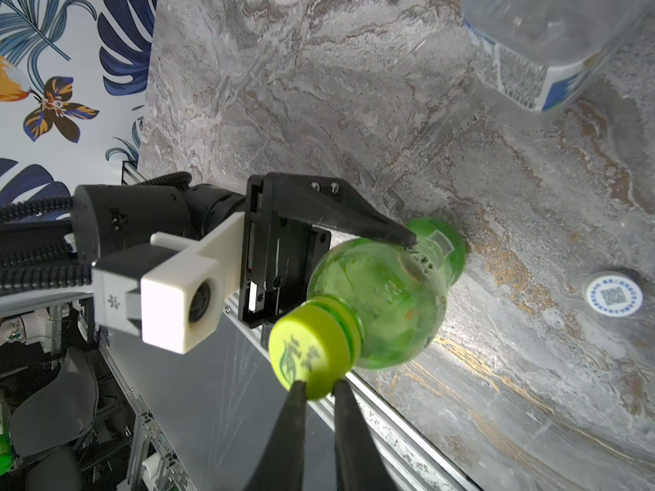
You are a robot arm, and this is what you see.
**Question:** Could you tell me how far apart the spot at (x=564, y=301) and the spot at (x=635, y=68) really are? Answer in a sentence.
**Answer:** As the crow flies, the spot at (x=564, y=301) to the spot at (x=635, y=68) is 165 millimeters.

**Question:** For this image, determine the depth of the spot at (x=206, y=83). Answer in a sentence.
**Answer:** The depth at the spot at (x=206, y=83) is 442 millimeters.

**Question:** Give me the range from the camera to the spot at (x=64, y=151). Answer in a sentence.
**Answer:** The spot at (x=64, y=151) has a depth from the camera of 537 millimeters.

